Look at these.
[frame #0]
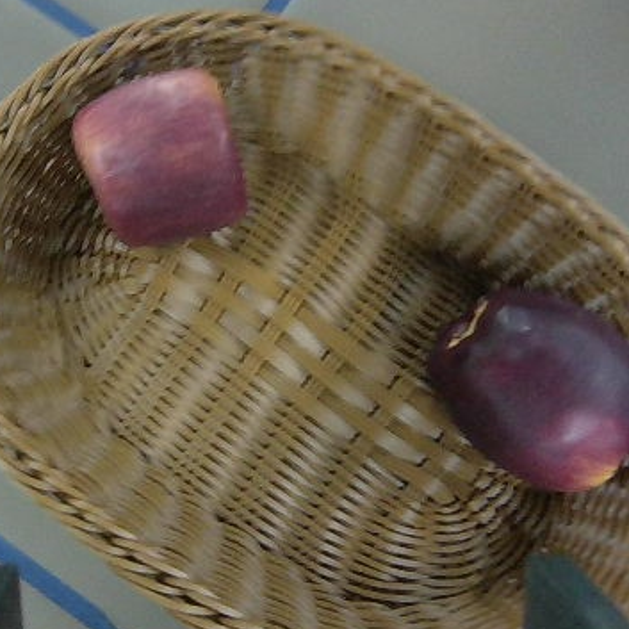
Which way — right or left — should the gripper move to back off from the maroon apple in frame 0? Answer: right
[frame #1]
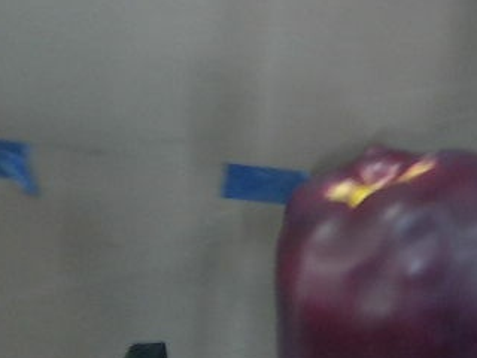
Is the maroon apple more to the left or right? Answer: right
